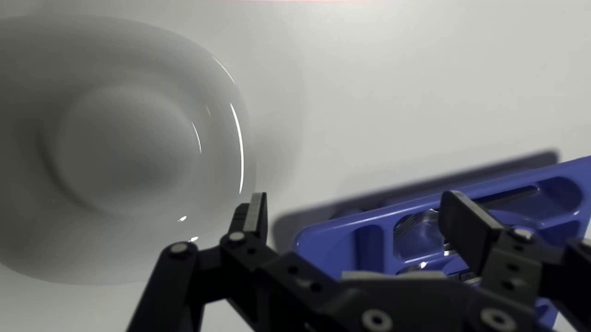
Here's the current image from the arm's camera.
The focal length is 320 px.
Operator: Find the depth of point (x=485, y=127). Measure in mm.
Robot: The depth is 338 mm.
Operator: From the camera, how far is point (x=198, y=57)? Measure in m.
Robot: About 0.251 m.
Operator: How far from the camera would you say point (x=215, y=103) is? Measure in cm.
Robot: The camera is 26.9 cm from point (x=215, y=103).
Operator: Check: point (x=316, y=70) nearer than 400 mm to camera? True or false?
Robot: true
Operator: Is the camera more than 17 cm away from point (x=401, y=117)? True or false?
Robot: true
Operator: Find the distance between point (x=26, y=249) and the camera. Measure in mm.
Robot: Its depth is about 287 mm.
